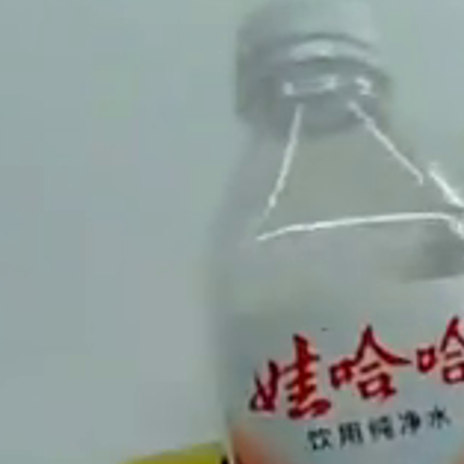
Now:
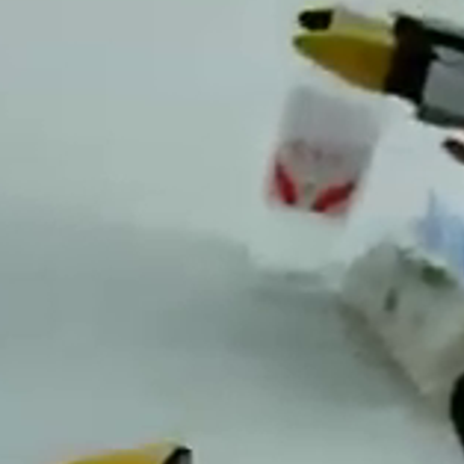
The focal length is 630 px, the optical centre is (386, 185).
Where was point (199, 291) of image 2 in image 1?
[204, 261]
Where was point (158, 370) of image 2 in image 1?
[135, 399]
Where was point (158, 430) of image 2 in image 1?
out of view
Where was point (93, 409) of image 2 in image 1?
out of view
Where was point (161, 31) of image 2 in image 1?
out of view
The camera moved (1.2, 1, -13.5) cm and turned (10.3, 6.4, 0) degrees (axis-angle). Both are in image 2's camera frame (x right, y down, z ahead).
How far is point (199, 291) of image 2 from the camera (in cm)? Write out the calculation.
Same point in image 1: (204, 261)
Lens distortion: too large to triangulate
Depth by eye ≈ 36.0 cm
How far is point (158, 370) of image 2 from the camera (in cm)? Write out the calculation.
Same point in image 1: (135, 399)
Lens distortion: too large to triangulate
Depth by eye ≈ 30.4 cm
